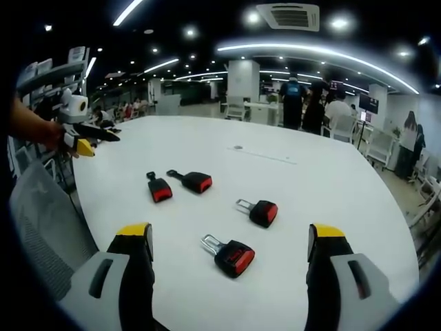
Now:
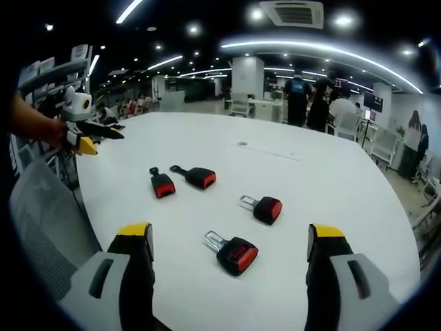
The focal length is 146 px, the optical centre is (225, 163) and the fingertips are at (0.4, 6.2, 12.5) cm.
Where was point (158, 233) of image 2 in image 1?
[156, 235]
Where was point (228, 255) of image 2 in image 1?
[225, 257]
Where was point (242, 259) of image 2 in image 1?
[239, 262]
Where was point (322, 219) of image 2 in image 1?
[319, 220]
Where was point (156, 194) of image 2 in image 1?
[153, 199]
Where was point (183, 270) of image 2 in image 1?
[182, 273]
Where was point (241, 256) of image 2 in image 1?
[238, 258]
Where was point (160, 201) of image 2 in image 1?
[158, 205]
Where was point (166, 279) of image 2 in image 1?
[165, 281]
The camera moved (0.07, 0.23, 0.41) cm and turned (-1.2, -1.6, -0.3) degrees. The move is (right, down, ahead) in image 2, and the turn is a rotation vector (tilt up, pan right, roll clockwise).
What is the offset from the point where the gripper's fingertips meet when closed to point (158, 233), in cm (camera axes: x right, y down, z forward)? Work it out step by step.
Same point in image 1: (156, 235)
Lens distortion: too large to triangulate
Depth: about 22.1 cm
Right of the camera: about -12.0 cm
Down from the camera: about 12.5 cm
Offset = (right, down, depth) - fingertips = (-12.0, 12.5, 22.1) - (0.4, 6.2, 12.5) = (-12.4, 6.3, 9.6) cm
Between the fingers? no
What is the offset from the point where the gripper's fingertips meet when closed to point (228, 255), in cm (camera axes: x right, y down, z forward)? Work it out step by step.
Same point in image 1: (225, 257)
Lens distortion: too large to triangulate
Depth: about 17.1 cm
Right of the camera: about 0.5 cm
Down from the camera: about 12.5 cm
Offset = (right, down, depth) - fingertips = (0.5, 12.5, 17.1) - (0.4, 6.2, 12.5) = (0.1, 6.3, 4.6) cm
Between the fingers? no
